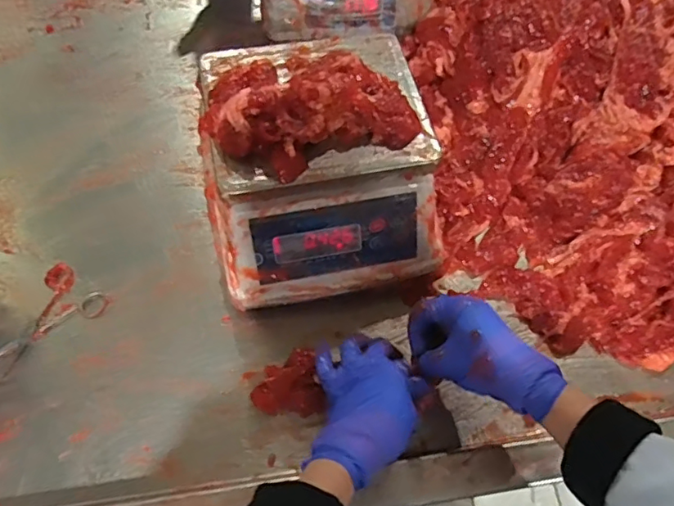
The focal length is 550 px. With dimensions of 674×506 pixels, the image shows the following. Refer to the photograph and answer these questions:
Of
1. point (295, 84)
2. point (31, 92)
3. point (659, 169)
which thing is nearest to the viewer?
point (295, 84)

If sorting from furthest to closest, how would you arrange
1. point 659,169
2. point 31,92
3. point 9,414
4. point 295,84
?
point 31,92 → point 659,169 → point 9,414 → point 295,84

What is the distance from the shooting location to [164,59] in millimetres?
740

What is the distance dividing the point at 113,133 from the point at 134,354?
11.54 inches

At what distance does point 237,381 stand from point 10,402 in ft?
0.726

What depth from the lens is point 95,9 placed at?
76.5 cm

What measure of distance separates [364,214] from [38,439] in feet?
1.246

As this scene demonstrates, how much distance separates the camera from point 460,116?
2.222 feet

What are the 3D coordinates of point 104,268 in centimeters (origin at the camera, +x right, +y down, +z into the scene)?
(-25.6, 1.7, 60.1)

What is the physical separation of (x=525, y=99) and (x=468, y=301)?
1.040ft

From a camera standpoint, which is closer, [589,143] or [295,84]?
[295,84]

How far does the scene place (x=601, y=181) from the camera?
24.75 inches

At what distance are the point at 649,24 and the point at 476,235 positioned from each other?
351mm

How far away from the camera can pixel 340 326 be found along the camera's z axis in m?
0.586

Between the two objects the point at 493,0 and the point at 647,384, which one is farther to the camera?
the point at 493,0

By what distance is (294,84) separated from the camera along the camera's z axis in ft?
1.561

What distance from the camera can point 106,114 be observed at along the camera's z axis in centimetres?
69.8

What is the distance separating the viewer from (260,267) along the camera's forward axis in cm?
53.5

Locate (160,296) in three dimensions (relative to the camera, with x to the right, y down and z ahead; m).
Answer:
(-0.190, 0.047, 0.589)

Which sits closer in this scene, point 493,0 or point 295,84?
point 295,84

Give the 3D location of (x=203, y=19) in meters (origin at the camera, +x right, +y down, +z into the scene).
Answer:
(-0.188, -0.328, 0.767)

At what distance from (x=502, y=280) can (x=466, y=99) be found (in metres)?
0.235

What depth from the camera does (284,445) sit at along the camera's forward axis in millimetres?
531
